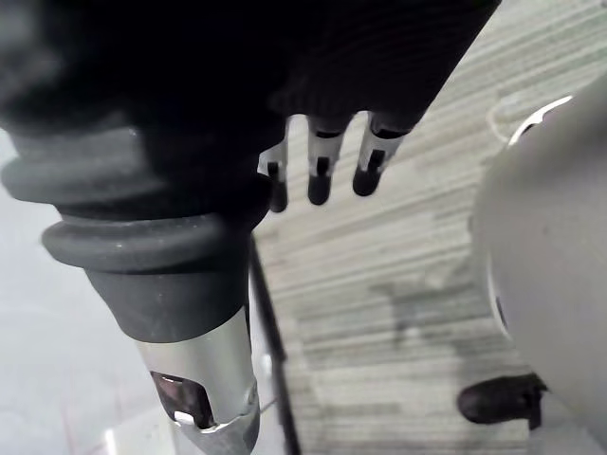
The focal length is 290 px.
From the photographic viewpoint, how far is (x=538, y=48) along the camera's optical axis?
1.567ft

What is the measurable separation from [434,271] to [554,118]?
0.41 m

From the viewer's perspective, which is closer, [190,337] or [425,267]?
[190,337]

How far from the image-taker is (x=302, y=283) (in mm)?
646

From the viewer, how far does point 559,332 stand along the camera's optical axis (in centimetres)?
13.4

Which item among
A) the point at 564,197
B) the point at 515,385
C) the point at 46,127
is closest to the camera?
the point at 46,127

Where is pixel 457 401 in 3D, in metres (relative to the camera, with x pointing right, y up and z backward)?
(0.284, -0.286, -0.502)

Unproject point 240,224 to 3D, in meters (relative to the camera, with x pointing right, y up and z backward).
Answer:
(-0.012, 0.003, -0.062)

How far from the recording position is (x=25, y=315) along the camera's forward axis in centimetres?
29.5

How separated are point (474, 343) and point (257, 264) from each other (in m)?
0.46

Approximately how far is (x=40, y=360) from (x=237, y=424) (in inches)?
13.08

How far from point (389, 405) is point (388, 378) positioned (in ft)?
0.17

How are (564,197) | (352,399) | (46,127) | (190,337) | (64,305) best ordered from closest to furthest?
(46,127)
(190,337)
(564,197)
(64,305)
(352,399)

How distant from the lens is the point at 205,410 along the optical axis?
3.07 inches

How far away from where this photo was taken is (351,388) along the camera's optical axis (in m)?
0.59

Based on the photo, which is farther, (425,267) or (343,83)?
(425,267)

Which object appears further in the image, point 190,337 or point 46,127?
point 190,337

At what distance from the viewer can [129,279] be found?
0.189ft

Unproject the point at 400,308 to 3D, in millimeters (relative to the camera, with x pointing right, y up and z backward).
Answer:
(201, -134, -549)

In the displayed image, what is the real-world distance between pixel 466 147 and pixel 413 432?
0.53m

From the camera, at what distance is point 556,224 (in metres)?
0.13

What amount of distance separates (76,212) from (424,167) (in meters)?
0.58

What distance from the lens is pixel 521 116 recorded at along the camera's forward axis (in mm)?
482
